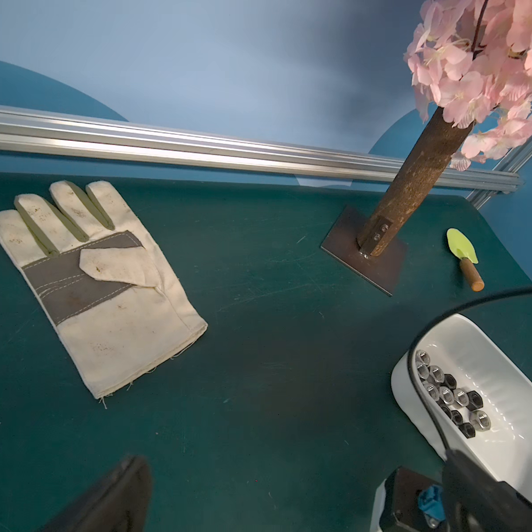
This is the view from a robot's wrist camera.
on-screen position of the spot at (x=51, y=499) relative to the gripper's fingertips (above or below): below
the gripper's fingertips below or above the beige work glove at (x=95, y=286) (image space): below
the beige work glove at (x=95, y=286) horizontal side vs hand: left
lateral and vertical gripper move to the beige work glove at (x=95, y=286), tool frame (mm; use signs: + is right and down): (-217, 60)
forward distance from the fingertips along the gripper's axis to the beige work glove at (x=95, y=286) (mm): 225
